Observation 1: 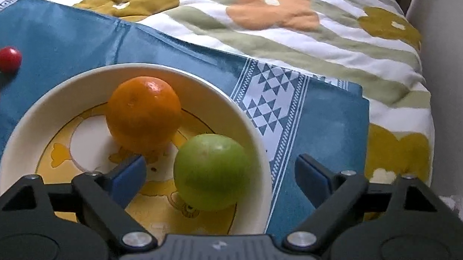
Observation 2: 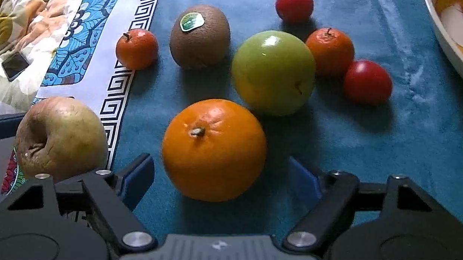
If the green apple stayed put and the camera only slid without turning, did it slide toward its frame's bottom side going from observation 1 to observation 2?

Yes

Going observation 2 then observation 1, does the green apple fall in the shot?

Yes

